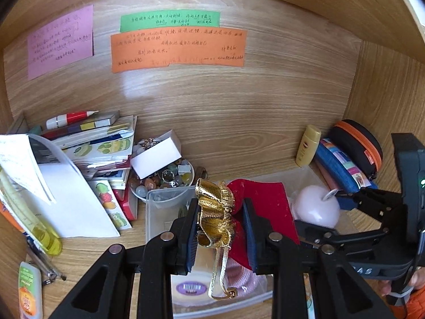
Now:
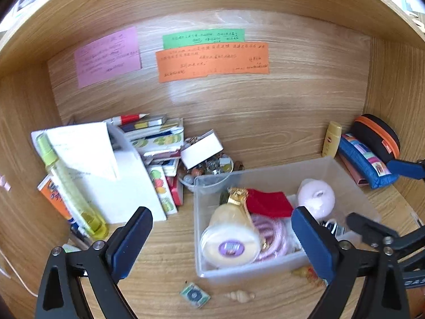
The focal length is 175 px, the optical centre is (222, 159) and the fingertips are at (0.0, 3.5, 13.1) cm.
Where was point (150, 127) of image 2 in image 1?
[98, 128]
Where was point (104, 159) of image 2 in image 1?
[34, 179]
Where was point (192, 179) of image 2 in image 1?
[145, 192]
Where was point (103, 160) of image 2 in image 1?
[33, 180]
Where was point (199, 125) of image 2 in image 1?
[156, 124]
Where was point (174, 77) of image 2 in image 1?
[129, 66]
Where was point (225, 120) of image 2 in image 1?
[187, 120]
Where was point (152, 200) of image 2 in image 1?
[101, 216]
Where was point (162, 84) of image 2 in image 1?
[116, 74]
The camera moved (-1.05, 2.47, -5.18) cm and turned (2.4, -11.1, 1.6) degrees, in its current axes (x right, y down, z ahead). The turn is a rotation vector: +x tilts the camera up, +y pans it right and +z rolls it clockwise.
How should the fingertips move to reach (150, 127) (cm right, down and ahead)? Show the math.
In image 1: (98, 128)
Lens distortion: too large to triangulate
Depth ≈ 27.4 cm
Right of the camera ≈ -12.0 cm
Down from the camera ≈ -5.4 cm
Offset = (right, down, depth) − fingertips = (-12.0, -5.4, 27.4) − (0.0, 3.5, 13.1) = (-12.0, -8.9, 14.3) cm
If I closed now, would that point be between the fingertips? no
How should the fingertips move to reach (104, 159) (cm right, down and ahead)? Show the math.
In image 1: (34, 179)
Lens distortion: too large to triangulate
Depth ≈ 16.2 cm
Right of the camera ≈ -13.0 cm
Down from the camera ≈ 0.0 cm
Offset = (right, down, depth) − fingertips = (-13.0, 0.0, 16.2) − (0.0, 3.5, 13.1) = (-13.0, -3.5, 3.1) cm
If I closed now, would that point be between the fingertips? no
